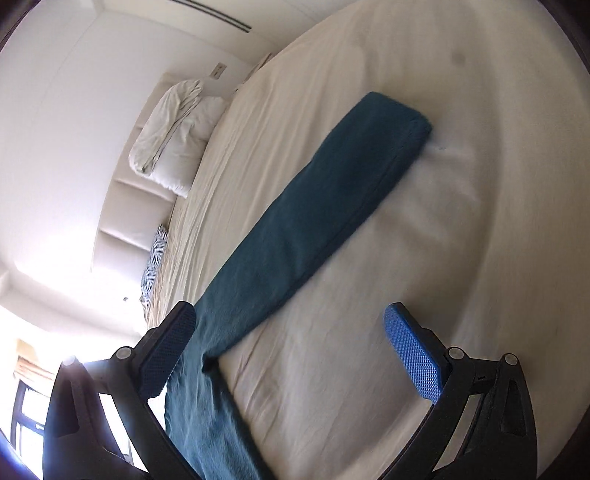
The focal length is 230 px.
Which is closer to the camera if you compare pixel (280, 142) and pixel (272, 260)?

The closer one is pixel (272, 260).

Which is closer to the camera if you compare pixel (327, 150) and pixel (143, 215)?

The closer one is pixel (327, 150).

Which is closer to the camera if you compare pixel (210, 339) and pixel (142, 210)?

The closer one is pixel (210, 339).

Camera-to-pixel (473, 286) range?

About 0.109 m from the camera.

